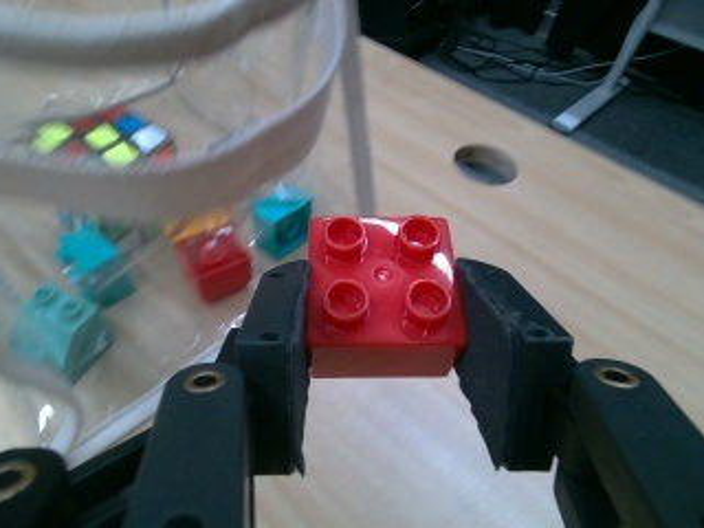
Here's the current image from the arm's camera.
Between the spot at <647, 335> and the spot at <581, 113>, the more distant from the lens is the spot at <581, 113>.
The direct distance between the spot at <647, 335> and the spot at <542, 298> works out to 6.3 centimetres.
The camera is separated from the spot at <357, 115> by 22.9 centimetres.
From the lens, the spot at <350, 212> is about 32.3 centimetres away.
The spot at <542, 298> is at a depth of 29.4 centimetres.
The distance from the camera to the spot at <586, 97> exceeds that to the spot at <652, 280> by 140.5 centimetres.
